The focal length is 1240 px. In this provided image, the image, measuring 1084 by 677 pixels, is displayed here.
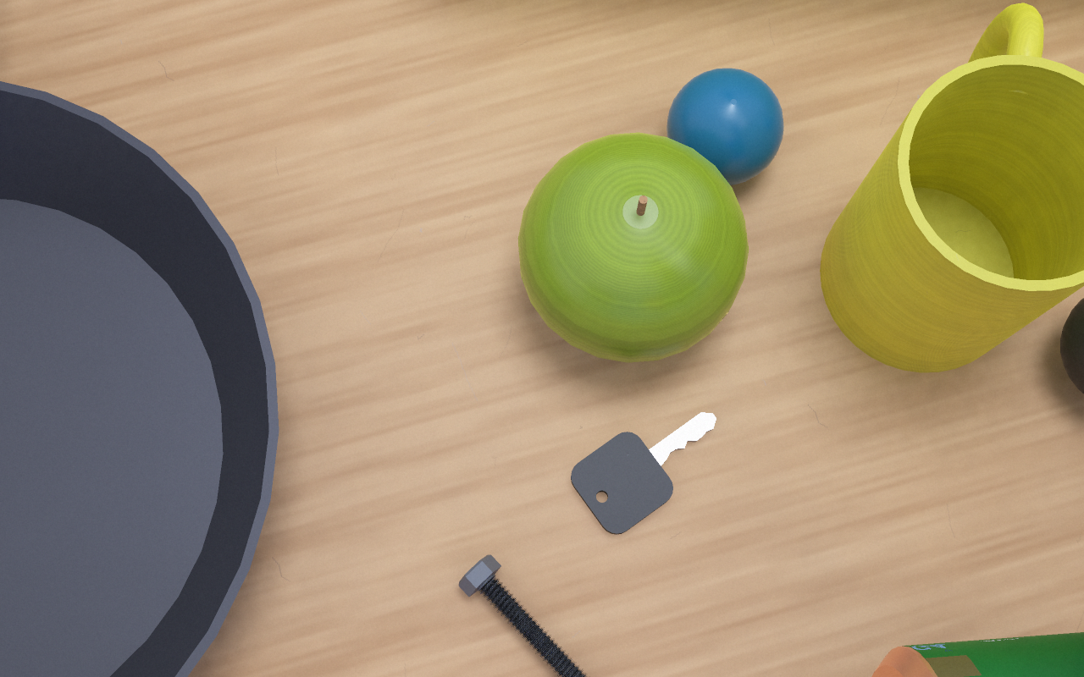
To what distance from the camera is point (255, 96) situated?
45.1 cm

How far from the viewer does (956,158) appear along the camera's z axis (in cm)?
41.1

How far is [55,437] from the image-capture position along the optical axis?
0.415 metres

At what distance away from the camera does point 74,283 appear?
0.428 meters

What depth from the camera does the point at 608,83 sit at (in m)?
0.452

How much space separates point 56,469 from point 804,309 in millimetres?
259

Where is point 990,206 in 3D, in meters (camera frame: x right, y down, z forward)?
(0.155, -0.046, 0.428)

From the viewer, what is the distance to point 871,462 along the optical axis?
41.7 cm

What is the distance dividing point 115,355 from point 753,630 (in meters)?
0.232

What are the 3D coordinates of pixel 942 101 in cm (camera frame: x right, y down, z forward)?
(11.7, -6.9, 36.1)

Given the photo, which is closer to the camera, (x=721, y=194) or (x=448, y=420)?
(x=721, y=194)

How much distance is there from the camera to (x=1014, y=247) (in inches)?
16.80

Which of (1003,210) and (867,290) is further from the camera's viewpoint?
(1003,210)

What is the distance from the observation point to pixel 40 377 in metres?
0.420

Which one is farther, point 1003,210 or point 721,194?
point 1003,210

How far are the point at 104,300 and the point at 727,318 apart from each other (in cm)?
21.5

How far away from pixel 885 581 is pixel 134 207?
10.97 inches

